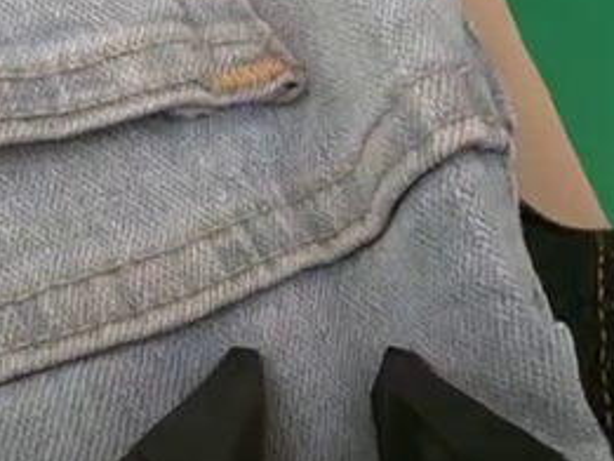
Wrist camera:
> What's the additional depth of the surface at (224, 85) compared with the surface at (462, 436)?
4.1 cm
> Give an estimate of the distance between the surface at (462, 436) and the surface at (412, 288).
3.3 cm
> Measure how far the surface at (370, 325) and the surface at (335, 144) are from each other.
2.8 cm
> what is distance of the surface at (412, 288) to the camera
10.8 cm
> What distance separates the surface at (370, 325) from the camera?
11.1 cm
> Report the depth value at the surface at (335, 144).
11.8 cm
> Give me the range from the camera to the surface at (342, 83).
11.8 cm
> Is it more than 4.5 cm from the camera to the surface at (48, 175)? Write 1 for yes and 0 for no.
1
